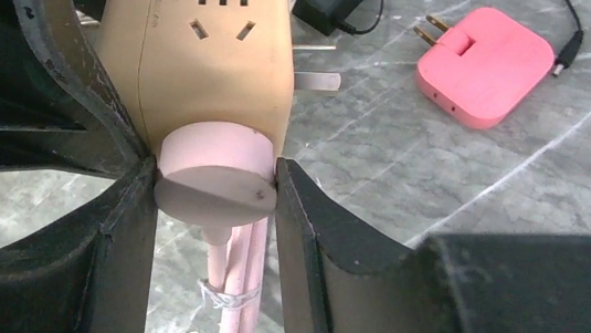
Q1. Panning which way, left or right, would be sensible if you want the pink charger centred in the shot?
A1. Right.

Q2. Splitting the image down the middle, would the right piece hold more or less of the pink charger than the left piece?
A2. More.

